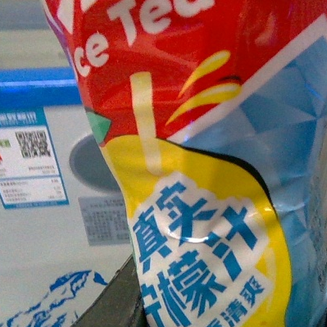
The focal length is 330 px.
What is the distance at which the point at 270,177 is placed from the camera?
0.061 metres

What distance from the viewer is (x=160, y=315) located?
6.7 cm

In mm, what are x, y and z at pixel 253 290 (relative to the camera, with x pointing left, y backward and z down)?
(-17, -61, 24)

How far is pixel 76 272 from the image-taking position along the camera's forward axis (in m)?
0.421

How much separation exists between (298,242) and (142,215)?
32mm

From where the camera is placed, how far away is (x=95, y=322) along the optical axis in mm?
66

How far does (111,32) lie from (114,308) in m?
0.054

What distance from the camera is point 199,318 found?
0.208 ft

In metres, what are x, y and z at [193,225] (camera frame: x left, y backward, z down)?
(-0.006, -0.062, 0.012)

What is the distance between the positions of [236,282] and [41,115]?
0.270 m

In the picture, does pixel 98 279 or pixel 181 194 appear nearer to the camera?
pixel 181 194

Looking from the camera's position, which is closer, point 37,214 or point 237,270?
point 237,270

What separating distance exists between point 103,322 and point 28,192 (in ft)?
0.975

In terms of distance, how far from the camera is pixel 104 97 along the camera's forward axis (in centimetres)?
6.4

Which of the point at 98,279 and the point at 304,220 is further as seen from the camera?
the point at 98,279

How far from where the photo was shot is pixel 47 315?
47.1cm

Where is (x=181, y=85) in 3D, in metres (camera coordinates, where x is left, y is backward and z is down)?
(-0.003, -0.057, -0.014)

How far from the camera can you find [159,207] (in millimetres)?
65

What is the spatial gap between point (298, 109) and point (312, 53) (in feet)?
0.033

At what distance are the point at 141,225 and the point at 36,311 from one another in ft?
1.549

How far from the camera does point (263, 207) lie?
0.061m
